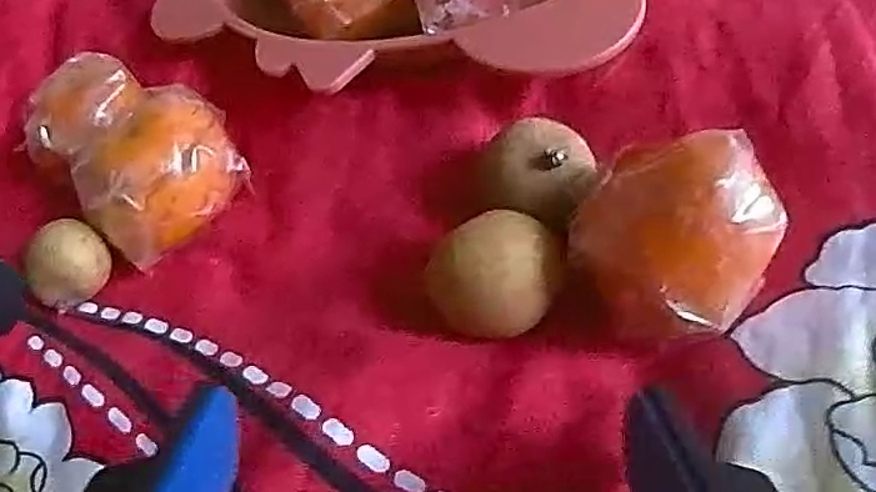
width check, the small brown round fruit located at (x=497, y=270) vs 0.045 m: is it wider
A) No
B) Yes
A
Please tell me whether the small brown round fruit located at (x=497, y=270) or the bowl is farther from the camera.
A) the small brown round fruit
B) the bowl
B
